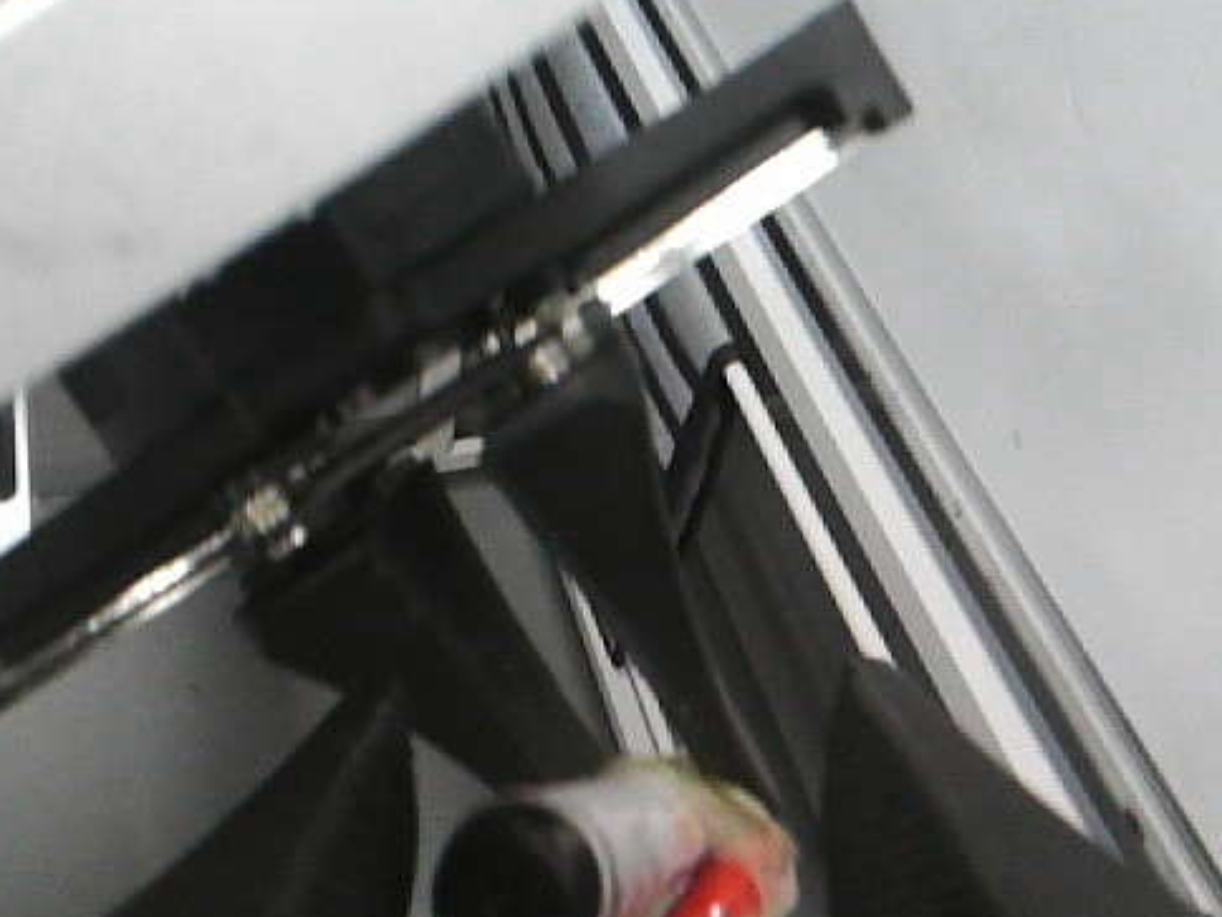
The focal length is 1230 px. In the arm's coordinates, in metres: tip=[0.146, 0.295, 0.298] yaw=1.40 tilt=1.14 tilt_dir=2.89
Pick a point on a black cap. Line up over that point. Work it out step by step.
Black cap: pixel (521, 877)
Spot straight below the gripper: (621, 802)
Gap right in the picture ≈ -0.011 m
Gap up in the picture ≈ -0.012 m
Picture right, in the arm's axes = (cos(yaw), sin(yaw)) = (cos(1.40), sin(1.40)) = (0.170, 0.985)
Picture up, in the arm's axes = (-sin(yaw), cos(yaw)) = (-0.985, 0.170)
Move = gap right × picture right + gap up × picture up = -0.011 × (0.170, 0.985) + (-0.012) × (-0.985, 0.170) = (0.010, -0.013) m
New position = tip + move = (0.146, 0.295) + (0.010, -0.013) = (0.156, 0.282) m
Length of the move = √(0.010² + (-0.013)²) = 0.016 m
Lined up already (within 0.02 m)? 0.016 < 0.02, so yes
